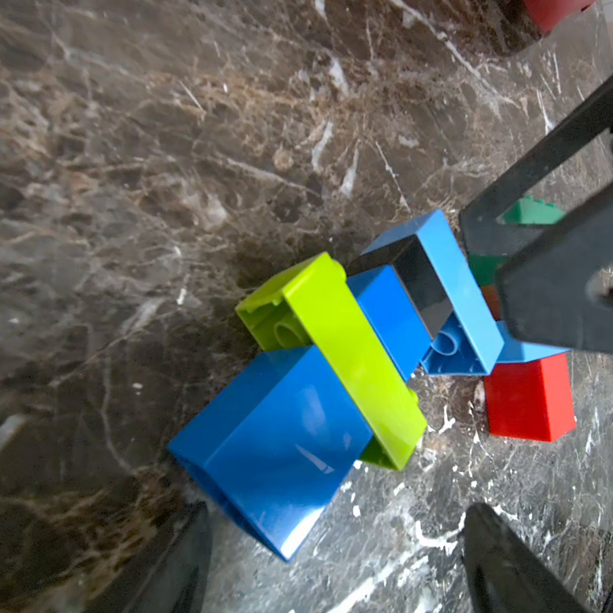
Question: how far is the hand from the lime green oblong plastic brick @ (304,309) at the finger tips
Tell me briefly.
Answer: About 5cm from the lime green oblong plastic brick @ (304,309).

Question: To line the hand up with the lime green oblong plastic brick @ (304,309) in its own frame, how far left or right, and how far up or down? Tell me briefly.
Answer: You'd move 1cm to the left and 5cm up.

